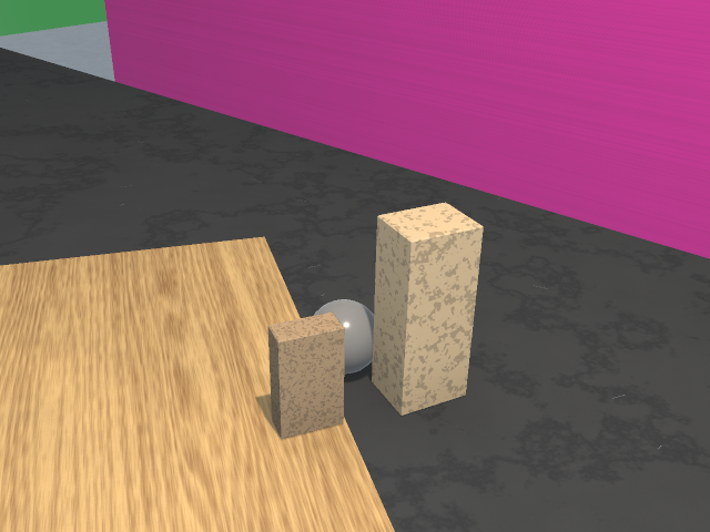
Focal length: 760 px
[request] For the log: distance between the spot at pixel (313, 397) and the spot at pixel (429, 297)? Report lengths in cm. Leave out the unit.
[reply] 7.8
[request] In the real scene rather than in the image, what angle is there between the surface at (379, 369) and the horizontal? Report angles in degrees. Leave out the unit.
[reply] 90
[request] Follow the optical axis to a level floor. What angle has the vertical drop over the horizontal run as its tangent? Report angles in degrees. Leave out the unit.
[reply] 28
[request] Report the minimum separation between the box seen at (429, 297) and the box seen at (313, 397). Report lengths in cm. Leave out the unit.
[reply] 3.0
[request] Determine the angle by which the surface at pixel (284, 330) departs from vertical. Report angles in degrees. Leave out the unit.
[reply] 90
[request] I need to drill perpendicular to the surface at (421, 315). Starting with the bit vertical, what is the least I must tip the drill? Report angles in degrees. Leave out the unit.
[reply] 90
